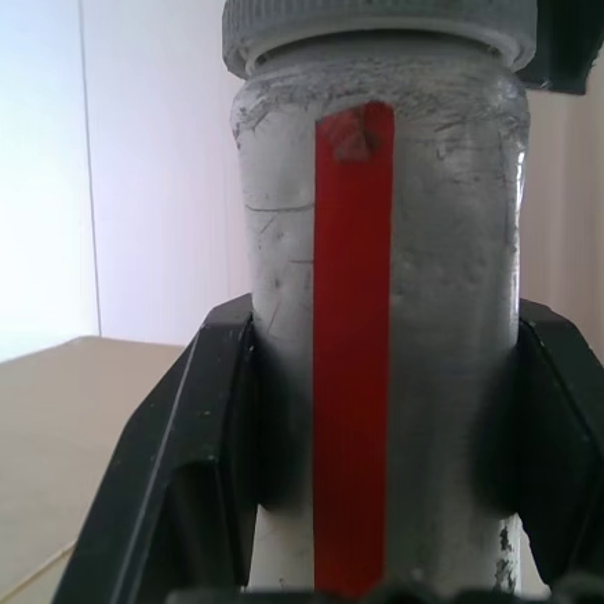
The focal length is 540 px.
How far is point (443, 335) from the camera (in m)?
0.067
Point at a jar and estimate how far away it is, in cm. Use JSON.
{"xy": [377, 291], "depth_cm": 6.6}
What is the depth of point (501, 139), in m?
0.068
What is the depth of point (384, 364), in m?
0.067
